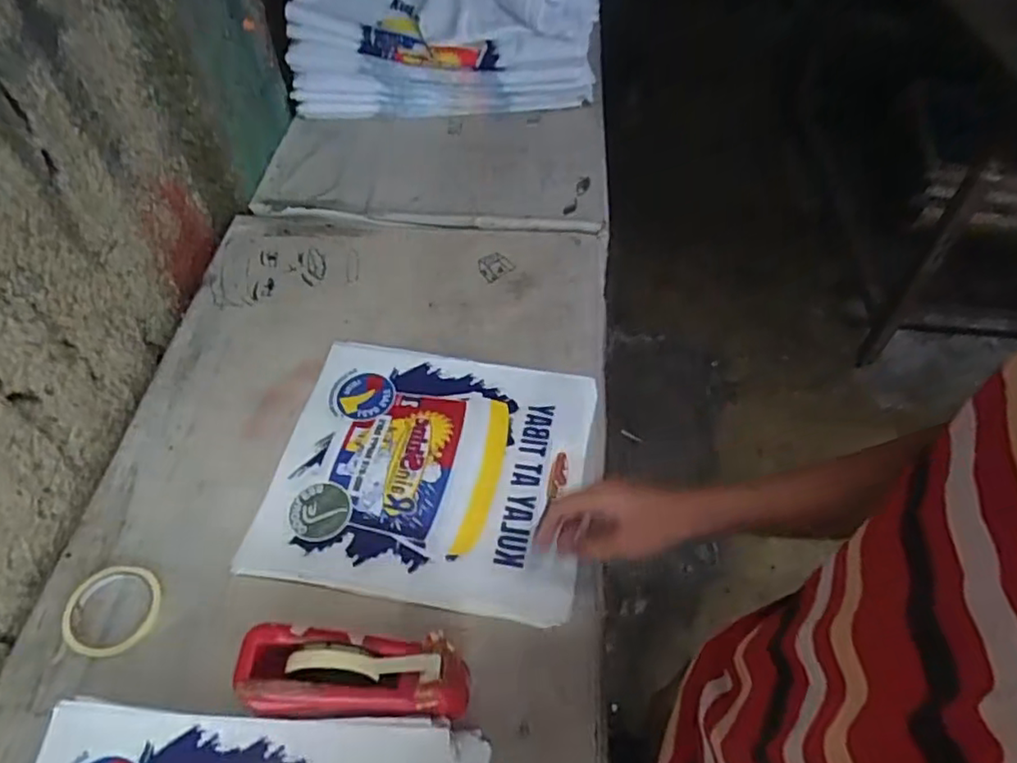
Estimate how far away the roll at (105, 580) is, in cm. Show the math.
Edges: (62, 613), (159, 613)
Real span ≈ 10.3 cm
Span in pixels = 159 - 62 = 97 px
Focal length ≈ 650 px
Depth = focal length × real span / span in pixels = 650 × 10.3 / 97 = 69.0 cm
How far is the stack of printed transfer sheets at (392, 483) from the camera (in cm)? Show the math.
Edges: (237, 549), (573, 598)
Real span ≈ 41.6 cm
Span in pixels = √((573 - 237)² + (598 - 549)²) = 340 px
Depth = focal length × real span / span in pixels = 650 × 41.6 / 340 = 79.5 cm
